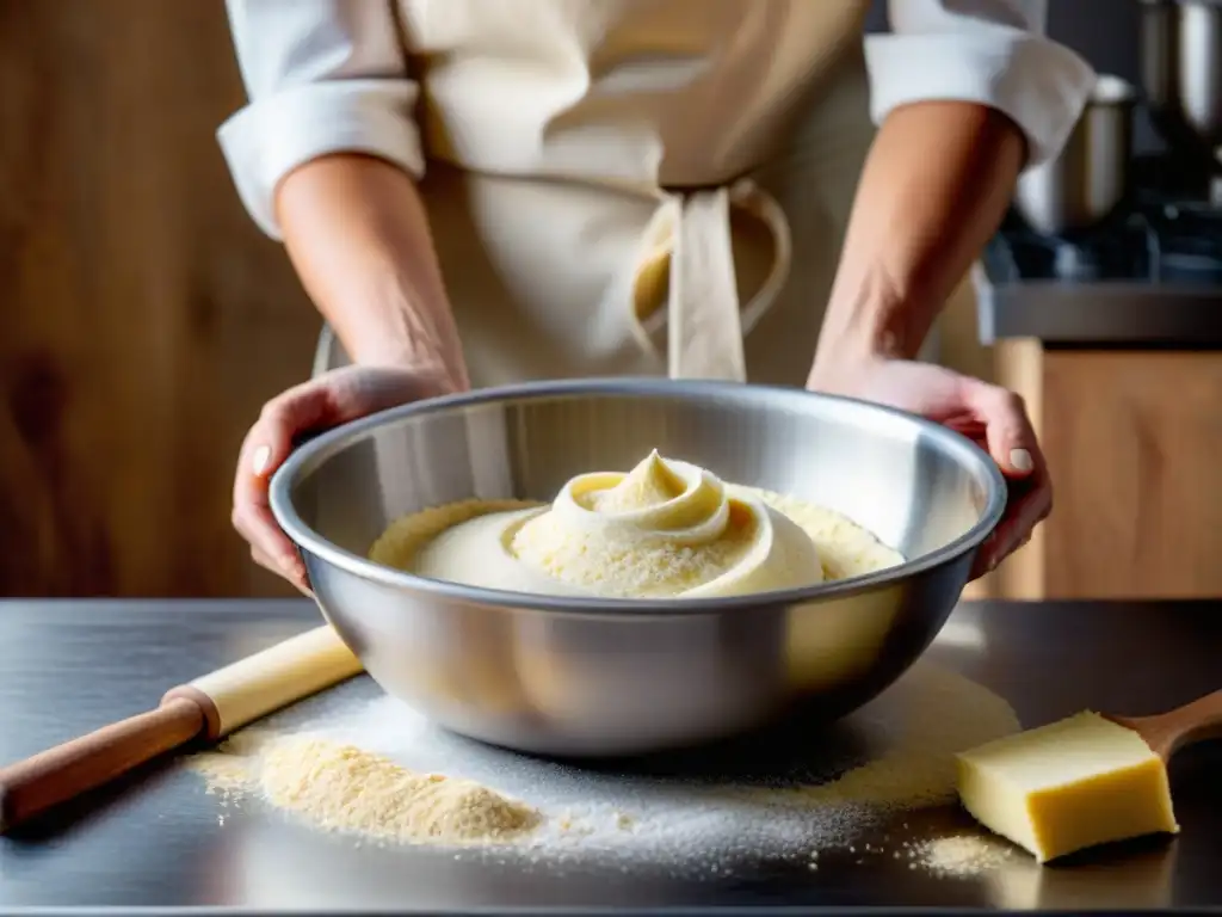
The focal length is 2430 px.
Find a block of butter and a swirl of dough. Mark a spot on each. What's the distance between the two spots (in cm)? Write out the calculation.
Block of butter: at (1068, 785), depth ≈ 102.1 cm
Swirl of dough: at (630, 540), depth ≈ 111.3 cm
Difference across the image ≈ 20.9 cm
Depth difference = 111.3 - 102.1 = 9.2 cm
Distance = √(difference across the image² + depth difference²) = √(20.9² + 9.2²) = 22.8 cm
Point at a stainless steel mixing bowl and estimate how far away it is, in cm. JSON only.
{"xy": [639, 642], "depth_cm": 100.4}
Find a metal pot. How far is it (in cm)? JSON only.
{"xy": [1084, 165], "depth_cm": 215.8}
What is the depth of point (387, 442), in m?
1.248
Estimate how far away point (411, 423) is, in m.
1.261
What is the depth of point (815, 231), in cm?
169.1
